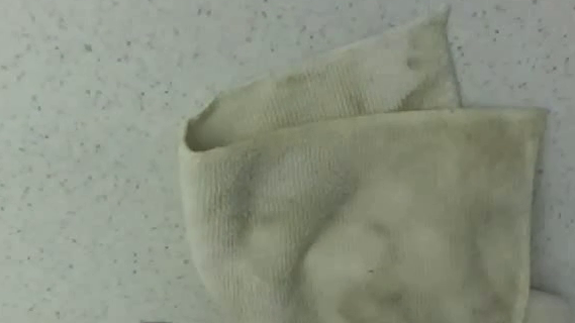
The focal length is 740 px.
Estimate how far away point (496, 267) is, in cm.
32.6
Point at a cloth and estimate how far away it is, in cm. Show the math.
Location: (358, 182)
Endpoints: (207, 287), (529, 236)
Size in pixels = √((529 − 207)² + (287 − 236)²) = 326 px
Actual size ≈ 14.3 cm
Depth = focal length × actual size / size in pixels = 740 × 14.3 / 326 = 32.5 cm
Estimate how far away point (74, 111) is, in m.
0.305
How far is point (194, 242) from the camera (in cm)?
31.3
